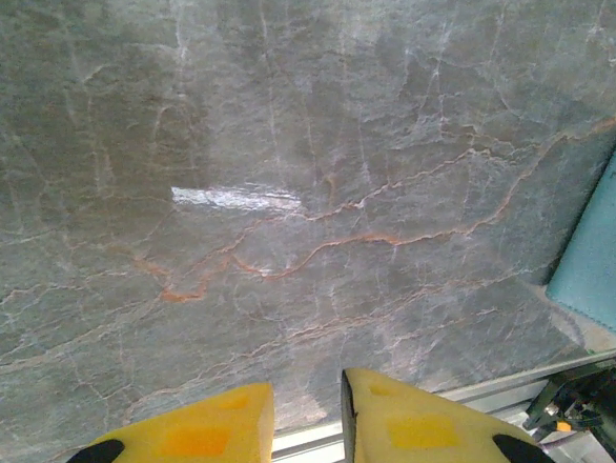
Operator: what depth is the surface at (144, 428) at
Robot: The depth of the surface at (144, 428) is 6.7 centimeters.
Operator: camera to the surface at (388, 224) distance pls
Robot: The z-distance from the camera to the surface at (388, 224) is 15.7 centimeters.
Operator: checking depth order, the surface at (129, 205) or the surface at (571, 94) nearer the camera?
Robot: Of the surface at (129, 205) and the surface at (571, 94), the one in front from the camera's view is the surface at (129, 205).
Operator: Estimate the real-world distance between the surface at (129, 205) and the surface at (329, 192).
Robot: The distance of the surface at (129, 205) from the surface at (329, 192) is about 6.0 centimeters.
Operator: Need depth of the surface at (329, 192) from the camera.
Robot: The photo places the surface at (329, 192) at a depth of 13.4 centimeters.
